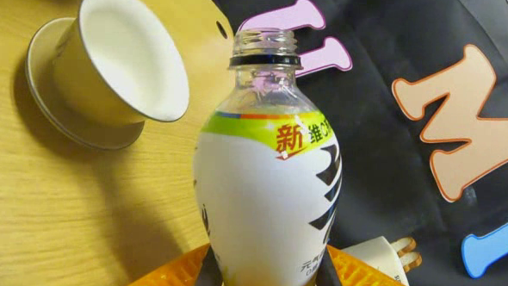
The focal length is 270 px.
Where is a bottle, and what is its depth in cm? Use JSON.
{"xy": [268, 161], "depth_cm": 8.6}
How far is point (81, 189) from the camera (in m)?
0.127
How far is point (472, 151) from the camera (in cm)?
62.3
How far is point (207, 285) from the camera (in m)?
0.096
